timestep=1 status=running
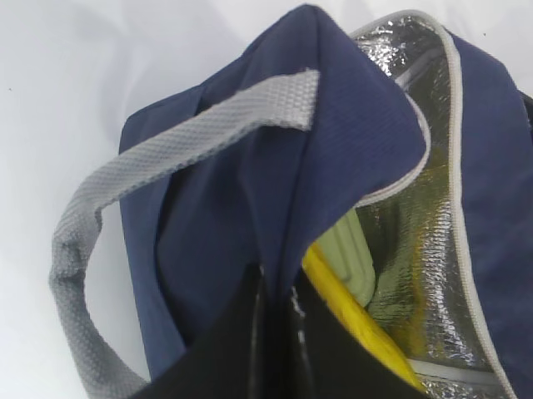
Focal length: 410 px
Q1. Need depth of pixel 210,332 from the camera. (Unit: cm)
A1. 8.1 cm or so.

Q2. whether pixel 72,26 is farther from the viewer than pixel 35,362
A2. Yes.

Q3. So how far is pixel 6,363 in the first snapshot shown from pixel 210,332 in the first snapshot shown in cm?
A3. About 24.8 cm.

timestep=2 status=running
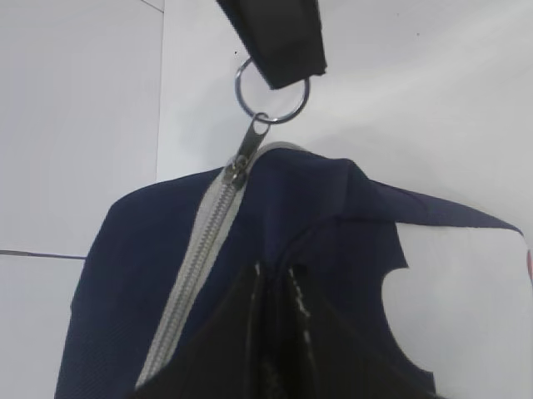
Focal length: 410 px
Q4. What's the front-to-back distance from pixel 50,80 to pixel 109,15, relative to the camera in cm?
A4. 8.1 cm, approximately.

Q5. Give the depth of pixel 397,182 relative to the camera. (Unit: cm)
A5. I'd say 32.5 cm.

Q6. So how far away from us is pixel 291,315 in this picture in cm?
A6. About 9.0 cm.

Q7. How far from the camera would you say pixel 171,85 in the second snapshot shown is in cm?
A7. Somewhere near 60.3 cm.

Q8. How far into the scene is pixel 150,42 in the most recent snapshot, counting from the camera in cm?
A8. Somewhere near 61.3 cm.

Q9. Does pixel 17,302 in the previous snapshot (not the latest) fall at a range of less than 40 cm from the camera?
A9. Yes.

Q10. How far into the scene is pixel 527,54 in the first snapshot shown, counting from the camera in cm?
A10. Roughly 57.8 cm from the viewpoint.

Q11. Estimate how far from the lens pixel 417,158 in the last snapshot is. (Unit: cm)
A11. It's roughly 31.7 cm from the lens.

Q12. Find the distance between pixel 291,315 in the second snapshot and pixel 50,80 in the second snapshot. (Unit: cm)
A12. roughly 50.0 cm

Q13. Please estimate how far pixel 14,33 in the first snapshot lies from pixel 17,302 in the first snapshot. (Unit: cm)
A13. Just about 18.8 cm.

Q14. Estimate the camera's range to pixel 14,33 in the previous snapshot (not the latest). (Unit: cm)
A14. I'd say 29.5 cm.

